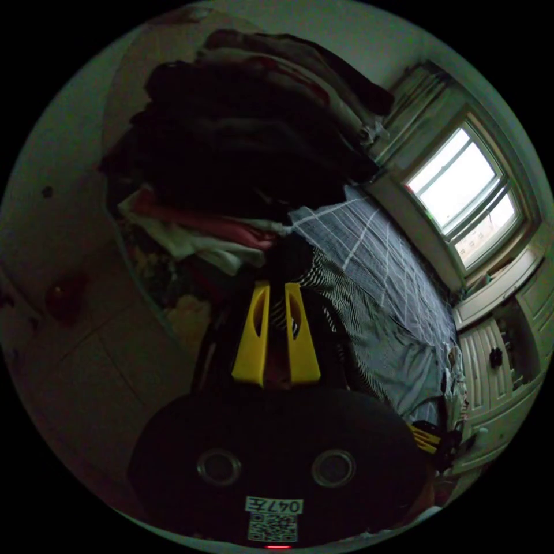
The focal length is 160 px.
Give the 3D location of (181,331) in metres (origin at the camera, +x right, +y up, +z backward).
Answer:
(-0.191, -0.099, -0.280)

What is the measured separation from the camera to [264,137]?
0.197 m

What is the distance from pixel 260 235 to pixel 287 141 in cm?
20.5

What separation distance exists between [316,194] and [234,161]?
0.179 m

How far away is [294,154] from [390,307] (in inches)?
29.21

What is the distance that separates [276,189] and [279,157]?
0.069 metres

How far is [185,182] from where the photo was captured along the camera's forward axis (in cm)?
22.7

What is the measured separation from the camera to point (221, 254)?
12.42 inches

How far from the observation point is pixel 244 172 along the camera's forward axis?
24.9 cm

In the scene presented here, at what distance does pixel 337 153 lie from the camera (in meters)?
0.235

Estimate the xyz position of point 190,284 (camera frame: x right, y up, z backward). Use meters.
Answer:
(-0.175, -0.005, -0.299)

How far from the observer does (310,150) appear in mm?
236

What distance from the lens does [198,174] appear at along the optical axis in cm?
22.1

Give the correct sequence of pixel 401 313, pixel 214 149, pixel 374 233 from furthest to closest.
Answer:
pixel 374 233 → pixel 401 313 → pixel 214 149

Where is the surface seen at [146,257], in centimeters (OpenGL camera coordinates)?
(-29.0, 5.3, -28.5)

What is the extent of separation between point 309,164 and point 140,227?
38.8 centimetres

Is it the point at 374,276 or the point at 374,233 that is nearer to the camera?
the point at 374,276

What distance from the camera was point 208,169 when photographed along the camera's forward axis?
21.9 centimetres

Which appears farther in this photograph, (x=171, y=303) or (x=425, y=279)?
(x=425, y=279)

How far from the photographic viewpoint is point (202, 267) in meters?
0.313

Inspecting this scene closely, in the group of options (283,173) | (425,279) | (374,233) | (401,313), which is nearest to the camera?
(283,173)

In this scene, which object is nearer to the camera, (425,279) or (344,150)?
(344,150)

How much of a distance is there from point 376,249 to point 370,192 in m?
1.723
